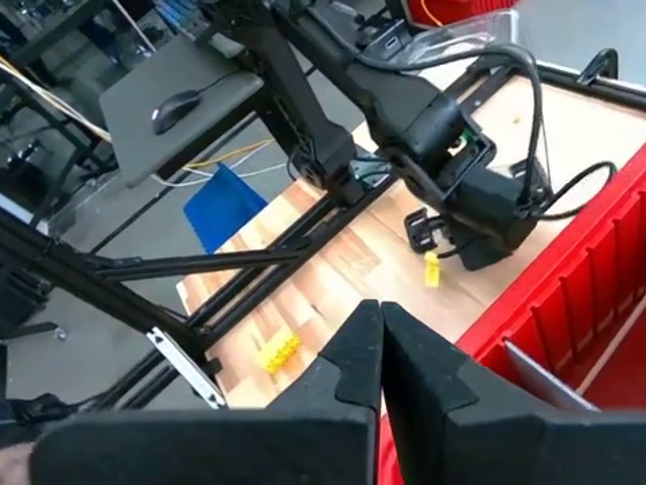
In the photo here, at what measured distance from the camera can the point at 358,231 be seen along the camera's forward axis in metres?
0.718

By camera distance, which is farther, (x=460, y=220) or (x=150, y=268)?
(x=150, y=268)

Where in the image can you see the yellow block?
[281,352]

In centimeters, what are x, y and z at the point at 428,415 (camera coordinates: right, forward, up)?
(1.6, 6.5, -2.6)

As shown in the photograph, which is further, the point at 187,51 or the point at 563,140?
the point at 187,51

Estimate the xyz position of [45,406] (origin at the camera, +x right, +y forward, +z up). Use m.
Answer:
(-0.417, 0.666, -0.246)

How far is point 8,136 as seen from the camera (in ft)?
11.028

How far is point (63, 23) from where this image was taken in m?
2.940

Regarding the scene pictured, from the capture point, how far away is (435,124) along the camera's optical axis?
0.393 m

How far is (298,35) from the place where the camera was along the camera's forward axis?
1.360 ft

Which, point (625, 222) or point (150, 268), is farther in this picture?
point (150, 268)

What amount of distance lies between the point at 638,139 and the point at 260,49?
0.510 meters

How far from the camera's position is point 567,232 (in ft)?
1.112

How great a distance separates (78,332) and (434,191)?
7.693 ft

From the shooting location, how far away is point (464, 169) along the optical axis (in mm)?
409

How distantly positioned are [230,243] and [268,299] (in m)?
0.189

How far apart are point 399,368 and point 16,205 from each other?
3.616 meters

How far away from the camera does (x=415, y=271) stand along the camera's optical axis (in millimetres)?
620
